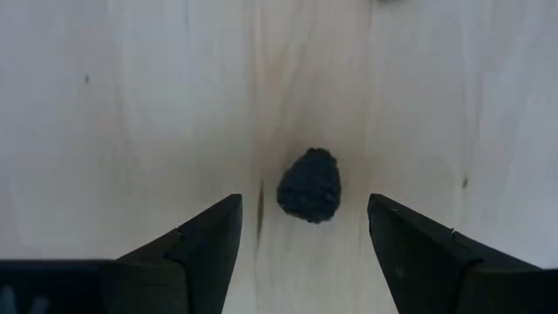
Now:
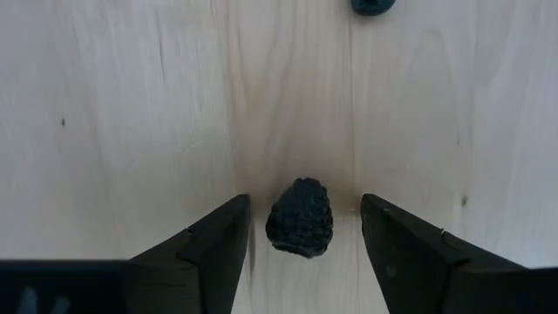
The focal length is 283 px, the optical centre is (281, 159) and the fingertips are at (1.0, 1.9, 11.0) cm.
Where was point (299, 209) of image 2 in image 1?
[308, 177]
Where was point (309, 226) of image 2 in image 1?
[319, 191]
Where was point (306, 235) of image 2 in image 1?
[315, 199]
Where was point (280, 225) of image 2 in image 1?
[290, 191]
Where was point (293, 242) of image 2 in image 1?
[303, 205]
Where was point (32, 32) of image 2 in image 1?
out of view
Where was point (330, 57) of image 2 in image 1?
[348, 35]
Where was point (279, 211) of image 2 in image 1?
[290, 178]
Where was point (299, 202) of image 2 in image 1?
[309, 171]
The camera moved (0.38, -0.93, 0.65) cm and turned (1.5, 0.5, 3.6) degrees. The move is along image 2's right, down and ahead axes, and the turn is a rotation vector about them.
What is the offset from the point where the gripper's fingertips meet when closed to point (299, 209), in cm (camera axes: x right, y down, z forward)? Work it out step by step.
In image 1: (308, 177)
Lens distortion: small
With the camera's turn undone = (308, 177) rotated by (-1.5, -0.5, -3.6) degrees = (307, 183)
Disparity in y = 183 − 209 = -26 px
Pixels from centre = 183 − 159 = 24 px
Depth = (focal length × move down − pixels from centre × move ahead) / disparity = (283 × (-0.93) − 24 × 0.65) / (-26) = (-263.19 − 15.6) / (-26) = -278.79 / (-26) = 10.7 cm
Right of the camera = (x − centre x) × depth / focal length = (299 − 281) × 10.7 / 283 = 0.7 cm
Down from the camera = (y − centre y) × depth / focal length = (209 − 159) × 10.7 / 283 = 1.9 cm
From the fingertips = (right, down, depth) − fingertips = (0.7, 1.9, 10.7) − (1.0, 1.9, 11.0) = (-0.3, 0.0, -0.3) cm
Between the fingers? yes
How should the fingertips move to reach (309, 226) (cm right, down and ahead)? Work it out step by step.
In image 1: (319, 191)
Lens distortion: small
With the camera's turn undone = (319, 191) rotated by (-1.5, -0.5, -3.6) degrees = (319, 196)
Disparity in y = 196 − 226 = -30 px
Pixels from centre = 196 − 159 = 37 px
Depth = (focal length × move down − pixels from centre × move ahead) / disparity = (283 × (-0.93) − 37 × 0.65) / (-30) = (-263.19 − 24.05) / (-30) = -287.24 / (-30) = 9.6 cm
Right of the camera = (x − centre x) × depth / focal length = (309 − 281) × 9.6 / 283 = 0.9 cm
Down from the camera = (y − centre y) × depth / focal length = (226 − 159) × 9.6 / 283 = 2.3 cm
From the fingertips = (right, down, depth) − fingertips = (0.9, 2.3, 9.6) − (1.0, 1.9, 11.0) = (-0.1, 0.4, -1.4) cm
Between the fingers? yes
